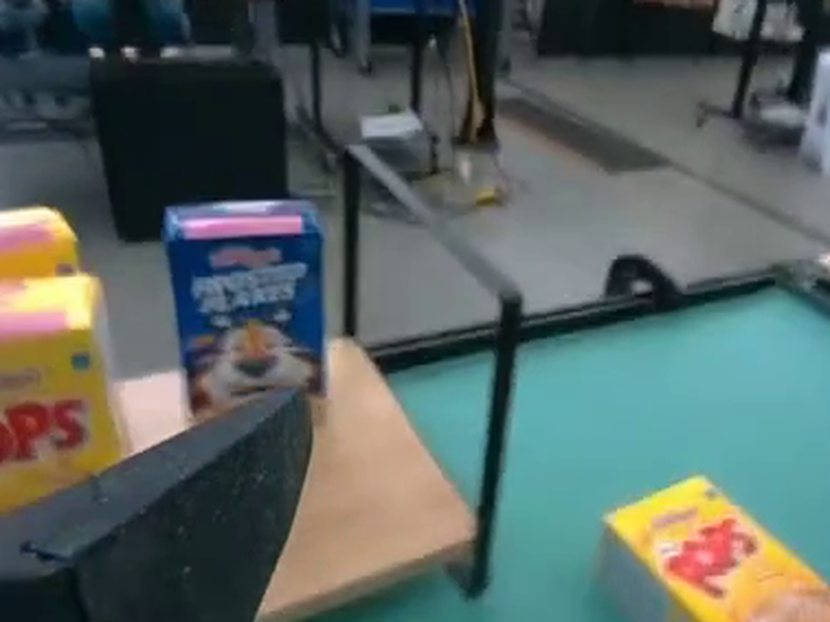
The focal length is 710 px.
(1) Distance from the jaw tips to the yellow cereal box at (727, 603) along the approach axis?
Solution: Around 16.5 cm
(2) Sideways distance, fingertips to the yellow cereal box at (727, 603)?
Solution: Right: 8.7 cm
